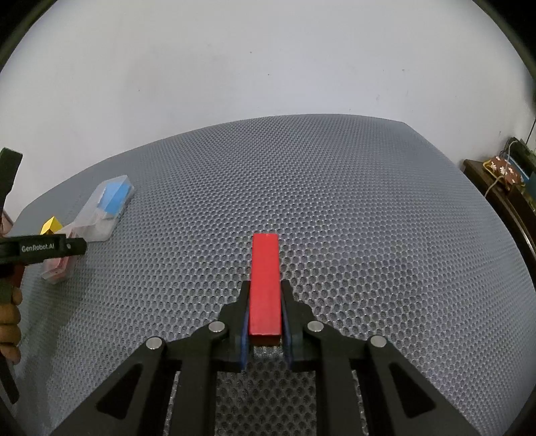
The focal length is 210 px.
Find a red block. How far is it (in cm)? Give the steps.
Location: (265, 288)
Edge pixels: (250, 289), (280, 289)
Apparent size = 280 - 250 = 30 px
Real size ≈ 1.5 cm
Distance from the camera = focal length · real size / apparent size = 210 · 1.5 / 30 = 10.5 cm
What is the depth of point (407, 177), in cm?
22.0
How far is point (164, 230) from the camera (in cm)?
19.9
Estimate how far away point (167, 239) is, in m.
0.190
